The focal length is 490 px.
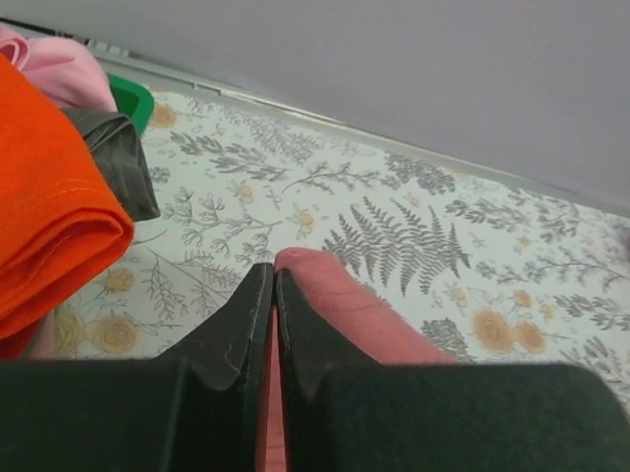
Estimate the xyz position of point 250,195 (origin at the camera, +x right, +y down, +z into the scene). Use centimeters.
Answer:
(-5.6, -3.5, 42.4)

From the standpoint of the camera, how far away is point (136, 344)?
12.90 inches

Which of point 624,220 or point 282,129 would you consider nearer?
point 282,129

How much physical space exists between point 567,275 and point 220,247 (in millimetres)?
361

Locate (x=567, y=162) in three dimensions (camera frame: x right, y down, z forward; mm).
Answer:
(294, -86, 593)

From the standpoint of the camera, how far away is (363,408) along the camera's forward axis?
0.032 metres

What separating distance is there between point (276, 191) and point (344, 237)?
2.86 inches

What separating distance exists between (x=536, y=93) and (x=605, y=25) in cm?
8.3

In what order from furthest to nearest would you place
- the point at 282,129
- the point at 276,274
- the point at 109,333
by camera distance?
the point at 282,129 → the point at 109,333 → the point at 276,274

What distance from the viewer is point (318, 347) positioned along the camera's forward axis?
87 millimetres

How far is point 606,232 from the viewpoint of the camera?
58.4 centimetres

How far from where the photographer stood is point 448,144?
0.570 metres

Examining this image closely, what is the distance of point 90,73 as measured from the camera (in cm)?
32.1

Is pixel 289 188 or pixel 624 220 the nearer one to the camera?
pixel 289 188

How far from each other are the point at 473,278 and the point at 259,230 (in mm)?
209

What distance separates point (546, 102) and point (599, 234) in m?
0.170

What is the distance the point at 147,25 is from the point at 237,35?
0.283 ft

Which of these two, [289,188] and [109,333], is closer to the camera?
[109,333]

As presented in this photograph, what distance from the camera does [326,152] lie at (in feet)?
1.584

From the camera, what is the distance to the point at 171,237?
37.6cm

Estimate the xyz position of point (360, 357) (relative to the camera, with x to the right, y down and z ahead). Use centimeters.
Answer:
(0.7, 2.0, 8.1)

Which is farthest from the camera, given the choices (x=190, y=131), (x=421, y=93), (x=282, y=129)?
(x=421, y=93)

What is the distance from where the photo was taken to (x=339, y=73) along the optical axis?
0.490 metres
